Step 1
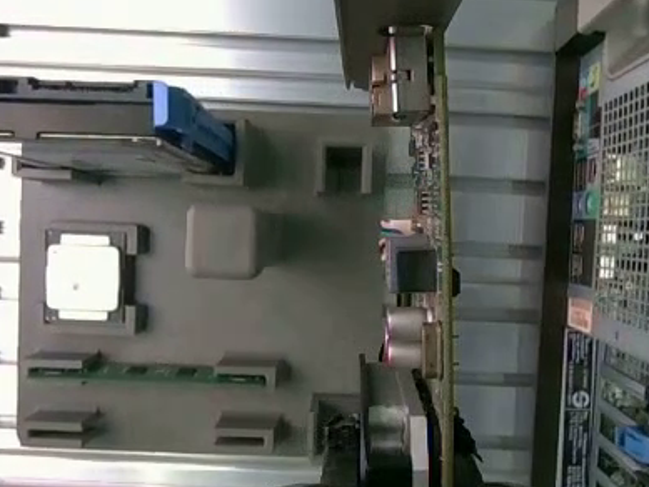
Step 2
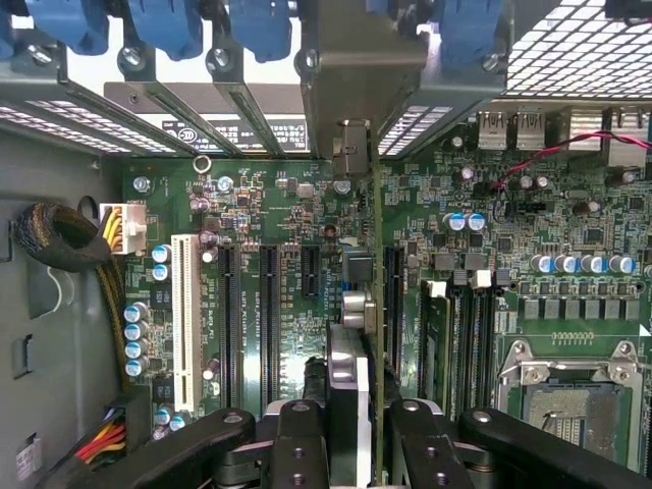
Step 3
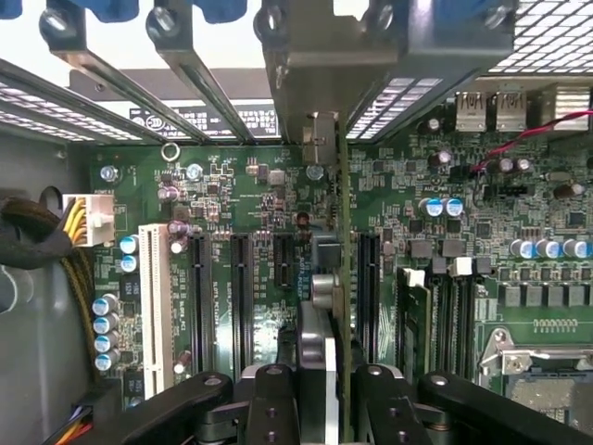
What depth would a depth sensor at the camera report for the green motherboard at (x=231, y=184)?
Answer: ~177mm
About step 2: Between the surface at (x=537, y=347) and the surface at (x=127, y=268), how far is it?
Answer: ~213mm
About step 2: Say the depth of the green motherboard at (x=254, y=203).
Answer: ~200mm
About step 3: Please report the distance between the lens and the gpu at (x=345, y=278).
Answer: ~121mm
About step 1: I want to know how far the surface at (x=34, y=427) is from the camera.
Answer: ~378mm
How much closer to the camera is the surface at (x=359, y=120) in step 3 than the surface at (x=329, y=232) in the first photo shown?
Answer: 268mm
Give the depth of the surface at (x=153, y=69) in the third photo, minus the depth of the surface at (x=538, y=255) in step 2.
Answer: -118mm
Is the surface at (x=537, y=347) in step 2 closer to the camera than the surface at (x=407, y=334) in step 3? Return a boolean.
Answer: False
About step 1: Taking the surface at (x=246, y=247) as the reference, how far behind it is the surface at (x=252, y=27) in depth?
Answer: ~145mm
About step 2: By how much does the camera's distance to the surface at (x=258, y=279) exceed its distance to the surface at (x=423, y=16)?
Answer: ~116mm
